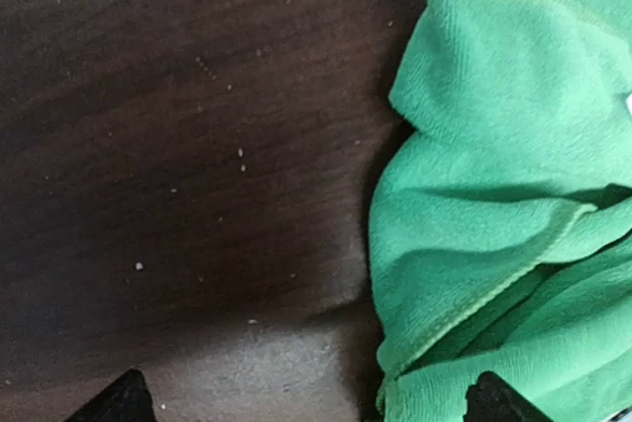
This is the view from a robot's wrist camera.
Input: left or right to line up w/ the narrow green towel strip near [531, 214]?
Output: right
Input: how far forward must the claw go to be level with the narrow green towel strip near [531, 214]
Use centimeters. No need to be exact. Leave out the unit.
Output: 6
